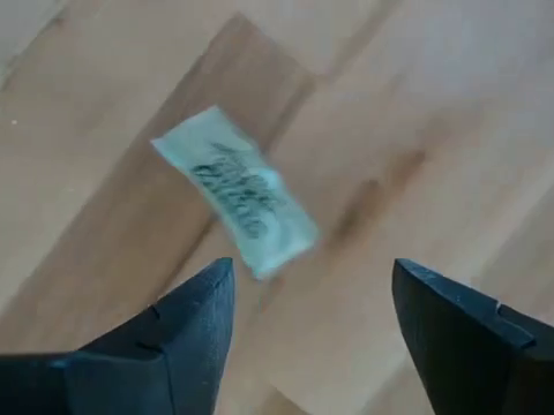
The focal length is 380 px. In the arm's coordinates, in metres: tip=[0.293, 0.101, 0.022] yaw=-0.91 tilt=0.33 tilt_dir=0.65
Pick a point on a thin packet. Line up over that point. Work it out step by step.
Thin packet: at (234, 190)
Spot straight below the gripper: (310, 255)
Offset right in the picture ≈ -0.028 m
Offset up in the picture ≈ 0.024 m
Picture right, in the arm's axes = (cos(yaw), sin(yaw)) = (cos(-0.91), sin(-0.91)) = (0.614, -0.790)
Picture up, in the arm's axes = (-sin(yaw), cos(yaw)) = (0.790, 0.614)
Move = offset right × picture right + offset up × picture up = -0.028 × (0.614, -0.790) + 0.024 × (0.790, 0.614) = (0.002, 0.037) m
Target = tip + move = (0.293, 0.101) + (0.002, 0.037) = (0.295, 0.138) m
Distance to move = √(0.002² + 0.037²) = 0.037 m
Lined up before the move (within 0.02 m)? 0.037 ≥ 0.02, so no
